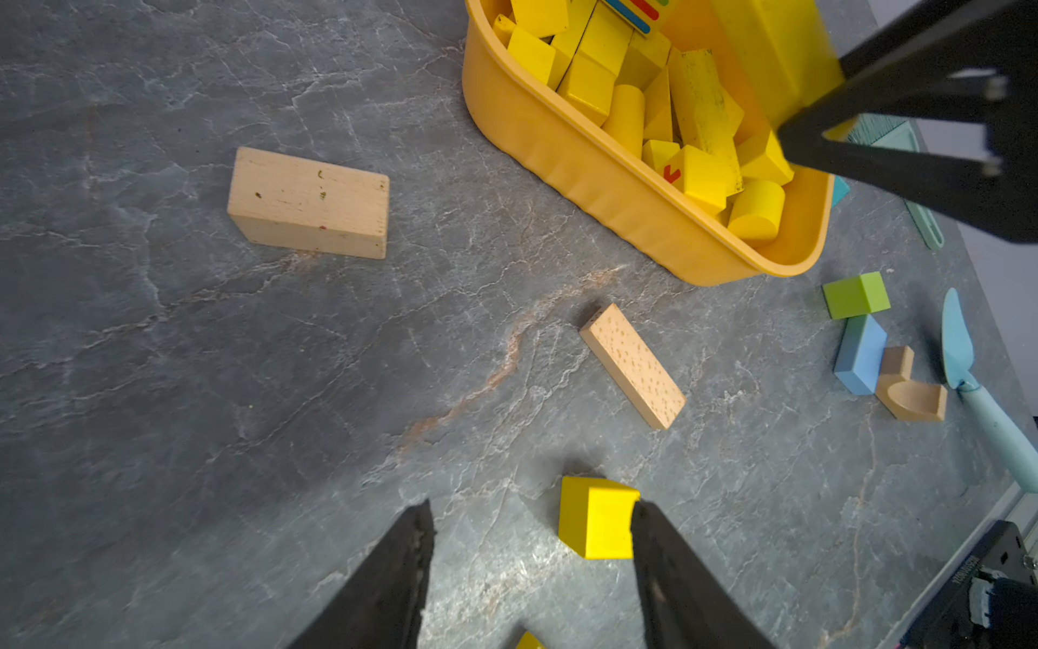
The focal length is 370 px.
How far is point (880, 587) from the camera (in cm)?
27.8
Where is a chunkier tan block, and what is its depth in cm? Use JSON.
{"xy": [611, 336], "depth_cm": 21.6}
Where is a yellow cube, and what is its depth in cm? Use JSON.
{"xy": [535, 55], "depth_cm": 19.6}
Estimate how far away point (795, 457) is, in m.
0.271
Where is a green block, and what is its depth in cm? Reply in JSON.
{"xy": [856, 296], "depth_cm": 29.7}
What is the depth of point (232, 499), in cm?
15.2
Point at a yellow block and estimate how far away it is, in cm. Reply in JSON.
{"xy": [596, 508], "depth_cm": 17.6}
